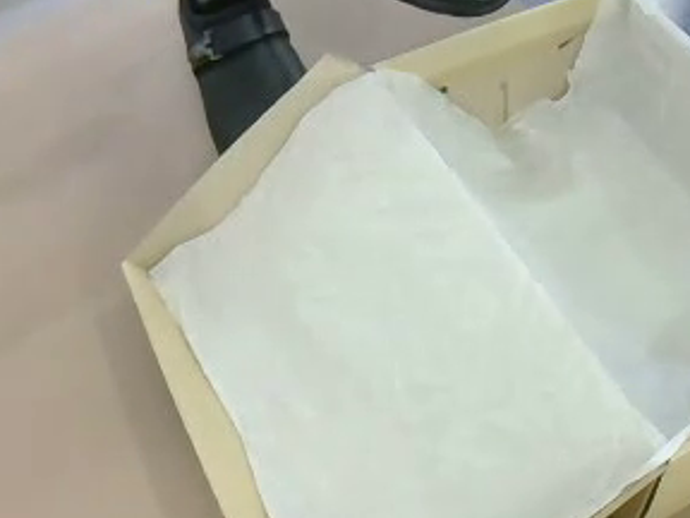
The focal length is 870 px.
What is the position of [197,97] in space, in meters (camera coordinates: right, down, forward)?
(-0.136, -0.149, 0.787)

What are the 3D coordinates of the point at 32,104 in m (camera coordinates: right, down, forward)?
(-0.321, -0.162, 0.855)

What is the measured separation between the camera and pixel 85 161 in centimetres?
77.4

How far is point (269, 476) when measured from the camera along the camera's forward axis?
0.52m

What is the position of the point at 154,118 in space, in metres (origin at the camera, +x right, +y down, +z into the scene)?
(-0.174, -0.129, 0.782)

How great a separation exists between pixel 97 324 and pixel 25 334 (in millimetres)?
68

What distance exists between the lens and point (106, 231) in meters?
0.71

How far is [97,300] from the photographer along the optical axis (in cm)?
66.5

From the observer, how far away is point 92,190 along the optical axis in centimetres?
74.6

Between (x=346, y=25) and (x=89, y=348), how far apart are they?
1.220 ft

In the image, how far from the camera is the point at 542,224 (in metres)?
0.56

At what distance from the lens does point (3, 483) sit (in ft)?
1.92

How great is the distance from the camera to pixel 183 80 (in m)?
0.81

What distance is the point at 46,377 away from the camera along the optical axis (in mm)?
633

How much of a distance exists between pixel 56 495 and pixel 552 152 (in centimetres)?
41.7

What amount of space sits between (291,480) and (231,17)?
1.577 feet
